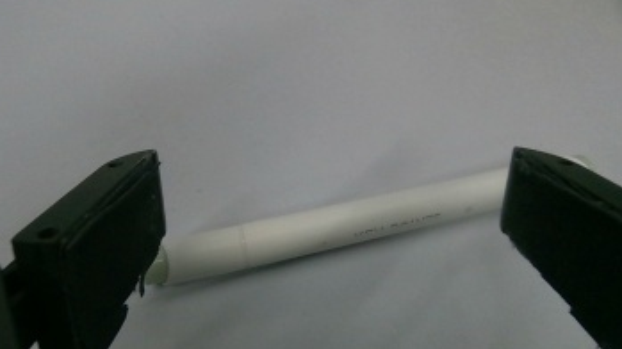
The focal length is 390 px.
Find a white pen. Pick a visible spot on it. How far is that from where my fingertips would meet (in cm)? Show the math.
Where the fingertips would meet: pixel (325, 170), depth ≈ 11.4 cm
White pen: pixel (334, 228), depth ≈ 11.5 cm
Ahead = object depth − fingertip depth = 11.5 − 11.4 = 0.1 cm
Right of the fingertips ≈ 0.3 cm
Down from the fingertips ≈ 1.8 cm
Distance = √(ahead² + right² + down²) = √(0.1² + 0.3² + 1.8²) = 1.8 cm
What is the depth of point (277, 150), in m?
0.14
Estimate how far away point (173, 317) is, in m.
0.11
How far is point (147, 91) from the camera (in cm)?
14.8
